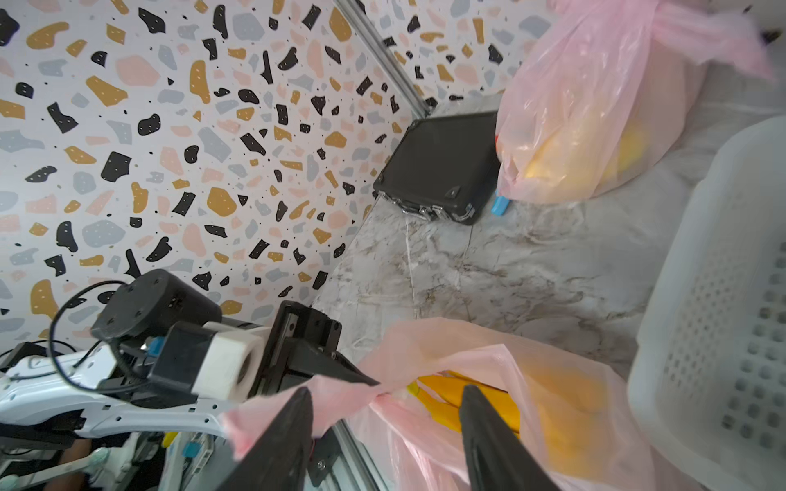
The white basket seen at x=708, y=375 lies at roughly 24.2 cm from the camera.
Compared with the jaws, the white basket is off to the right.
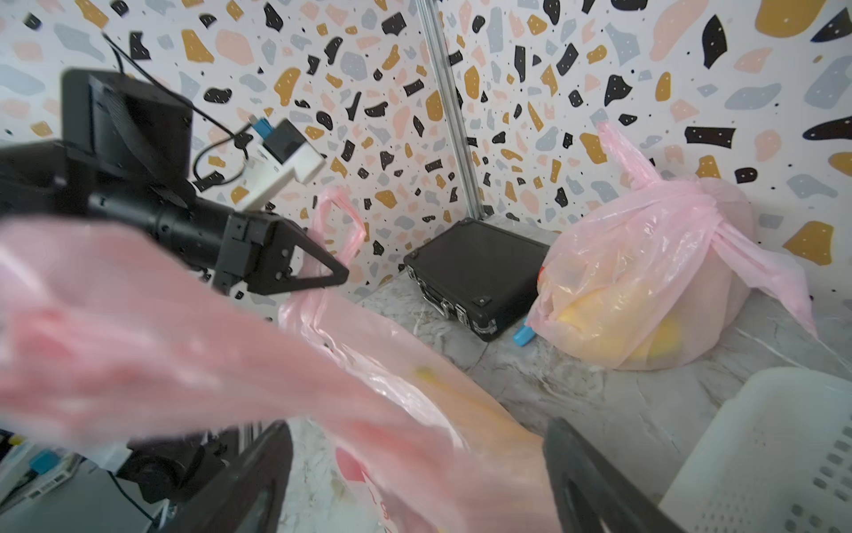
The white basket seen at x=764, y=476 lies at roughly 23.3 cm from the camera.
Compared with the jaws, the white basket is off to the right.
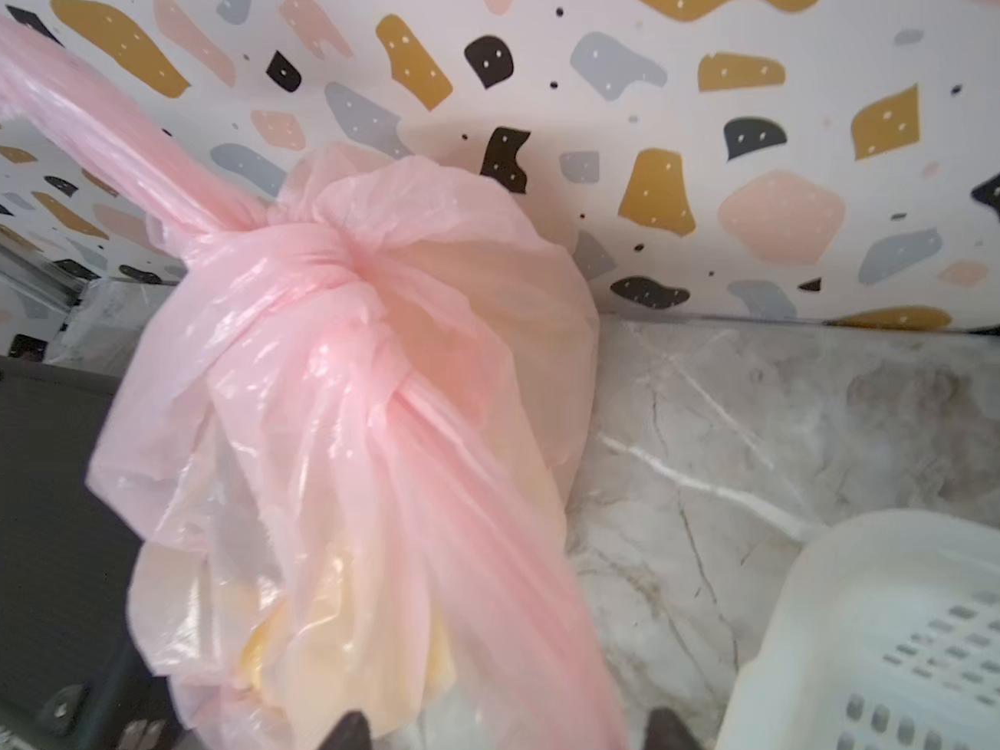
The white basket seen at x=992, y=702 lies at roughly 19.6 cm from the camera.
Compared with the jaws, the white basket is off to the right.
